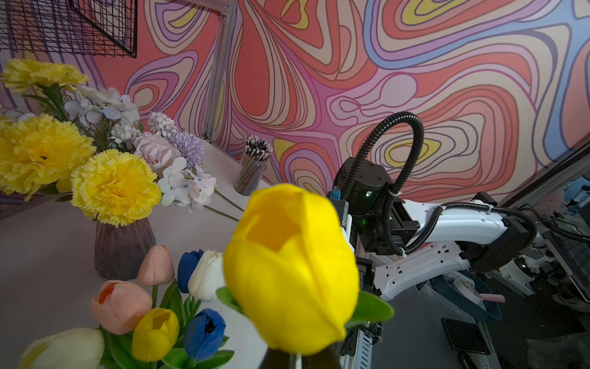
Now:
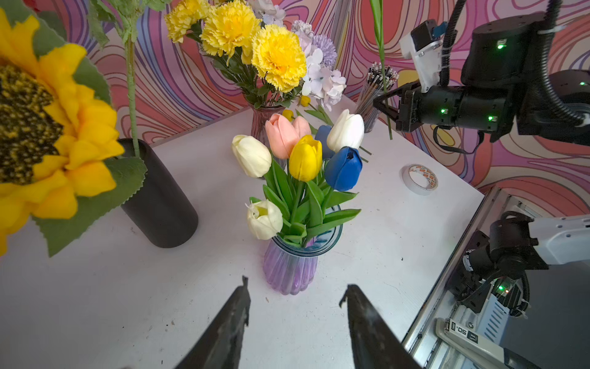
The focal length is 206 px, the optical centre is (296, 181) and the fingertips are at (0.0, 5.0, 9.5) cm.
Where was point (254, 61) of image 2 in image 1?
[76, 201]
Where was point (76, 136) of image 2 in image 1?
out of view
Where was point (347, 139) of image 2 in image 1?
[209, 288]
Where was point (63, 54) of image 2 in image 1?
out of view
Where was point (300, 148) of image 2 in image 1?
[145, 336]
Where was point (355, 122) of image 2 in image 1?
[217, 267]
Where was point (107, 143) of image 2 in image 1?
out of view
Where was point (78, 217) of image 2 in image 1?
out of view
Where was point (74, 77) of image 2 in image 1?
out of view
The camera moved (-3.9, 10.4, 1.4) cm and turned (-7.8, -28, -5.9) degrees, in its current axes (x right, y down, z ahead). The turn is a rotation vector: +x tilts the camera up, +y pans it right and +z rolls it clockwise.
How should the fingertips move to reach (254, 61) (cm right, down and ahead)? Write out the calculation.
Match in image 1: (76, 201)
Lens distortion: small, but non-square pixels can throw off triangulation
Depth ≈ 24.5 cm
Right of the camera ≈ -5.0 cm
Down from the camera ≈ -13.3 cm
From the fingertips = (right, down, depth) - fingertips = (-5.0, -13.3, 24.5) - (0.0, 5.0, 9.5) = (-5.0, -18.3, 15.0) cm
Between the fingers? no
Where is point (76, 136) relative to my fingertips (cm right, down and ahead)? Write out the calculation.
Match in image 1: out of view, so can't triangulate
Depth ≈ 8.8 cm
Right of the camera = (x - centre x) × depth / focal length = (76 - 296) × 8.8 / 206 = -9.4 cm
Down from the camera = (y - centre y) × depth / focal length = (136 - 181) × 8.8 / 206 = -1.9 cm
From the fingertips = (right, down, depth) - fingertips = (-9.4, -1.9, 8.8) - (0.0, 5.0, 9.5) = (-9.4, -6.9, -0.7) cm
Between the fingers? no
